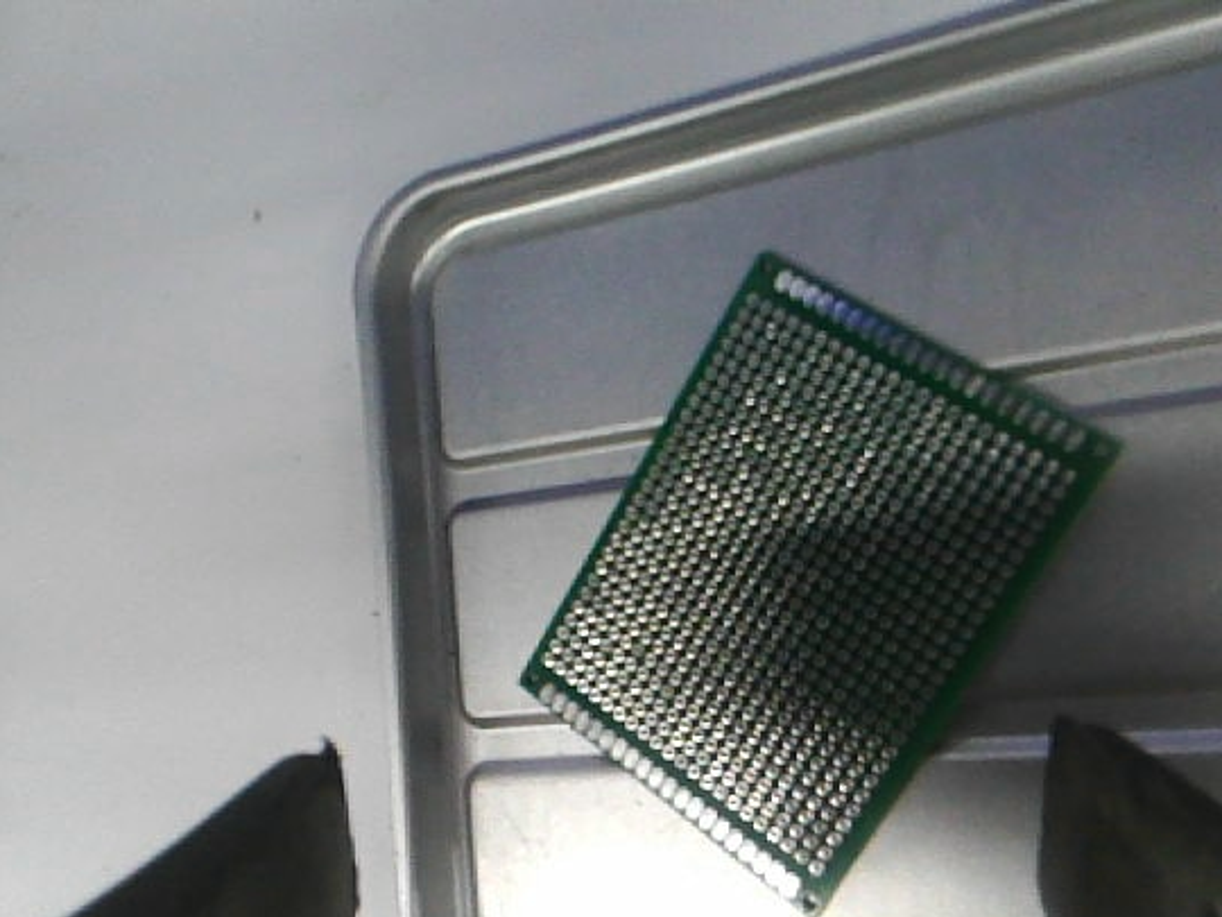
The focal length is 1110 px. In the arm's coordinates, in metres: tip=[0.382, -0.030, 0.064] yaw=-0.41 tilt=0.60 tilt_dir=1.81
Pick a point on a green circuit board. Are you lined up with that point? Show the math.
Green circuit board: at (849, 499)
Going straight down, the gripper lands at: (835, 765)
Offset right in the picture ≈ 0.005 m
Offset up in the picture ≈ 0.039 m
Picture right, in the arm's axes = (cos(yaw), sin(yaw)) = (cos(-0.41), sin(-0.41)) = (0.917, -0.399)
Picture up, in the arm's axes = (-sin(yaw), cos(yaw)) = (0.399, 0.917)
Move = offset right × picture right + offset up × picture up = 0.005 × (0.917, -0.399) + 0.039 × (0.399, 0.917) = (0.020, 0.034) m
Goal = tip + move = (0.382, -0.030) + (0.020, 0.034) = (0.402, 0.004) m
Distance to move = √(0.020² + 0.034²) = 0.039 m
Lined up (within 0.02 m)? 0.039 ≥ 0.02, so no
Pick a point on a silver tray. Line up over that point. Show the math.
Silver tray: at (1130, 202)
Going straight down, the gripper lands at: (835, 765)
Offset right in the picture ≈ 0.045 m
Offset up in the picture ≈ 0.077 m
Picture right, in the arm's axes = (cos(yaw), sin(yaw)) = (cos(-0.41), sin(-0.41)) = (0.917, -0.399)
Picture up, in the arm's axes = (-sin(yaw), cos(yaw)) = (0.399, 0.917)
Move = offset right × picture right + offset up × picture up = 0.045 × (0.917, -0.399) + 0.077 × (0.399, 0.917) = (0.072, 0.053) m
Goal = tip + move = (0.382, -0.030) + (0.072, 0.053) = (0.454, 0.023) m
Distance to move = √(0.072² + 0.053²) = 0.089 m
Already lined up (within 0.02 m)? 0.089 ≥ 0.02, so no
